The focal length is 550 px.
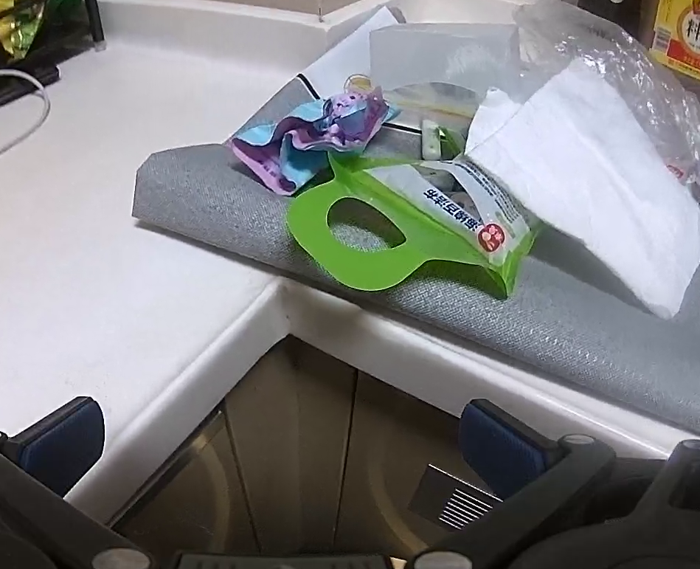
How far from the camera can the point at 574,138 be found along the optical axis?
0.280 m

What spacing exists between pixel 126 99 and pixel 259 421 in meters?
0.308

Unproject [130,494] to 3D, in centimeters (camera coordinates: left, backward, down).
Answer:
(9.9, -22.7, 9.9)

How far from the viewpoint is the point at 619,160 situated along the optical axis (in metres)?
0.281

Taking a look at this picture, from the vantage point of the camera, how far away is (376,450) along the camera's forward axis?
380 millimetres

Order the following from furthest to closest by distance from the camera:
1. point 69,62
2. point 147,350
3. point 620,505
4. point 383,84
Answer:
1. point 69,62
2. point 383,84
3. point 147,350
4. point 620,505

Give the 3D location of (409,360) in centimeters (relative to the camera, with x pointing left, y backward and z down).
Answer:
(-2.9, -26.5, 3.7)

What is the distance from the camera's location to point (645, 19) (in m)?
0.510

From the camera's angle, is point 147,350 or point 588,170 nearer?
point 147,350

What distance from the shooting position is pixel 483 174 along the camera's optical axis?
269mm

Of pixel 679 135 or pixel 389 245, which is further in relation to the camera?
pixel 679 135

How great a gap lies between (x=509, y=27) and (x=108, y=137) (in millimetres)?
315

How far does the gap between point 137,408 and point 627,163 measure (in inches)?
11.30

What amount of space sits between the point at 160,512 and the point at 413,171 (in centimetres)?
23.4

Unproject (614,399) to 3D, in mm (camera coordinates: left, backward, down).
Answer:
(-124, -230, 53)

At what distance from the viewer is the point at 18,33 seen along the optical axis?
1.472 feet

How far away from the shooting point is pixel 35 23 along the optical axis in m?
0.460

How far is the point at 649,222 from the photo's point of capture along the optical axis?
27.7 cm

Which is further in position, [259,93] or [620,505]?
[259,93]

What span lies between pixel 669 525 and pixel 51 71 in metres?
0.594

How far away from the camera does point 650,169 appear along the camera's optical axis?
11.18 inches

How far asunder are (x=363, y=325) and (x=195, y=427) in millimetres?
97

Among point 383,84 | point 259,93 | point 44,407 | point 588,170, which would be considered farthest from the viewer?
point 259,93
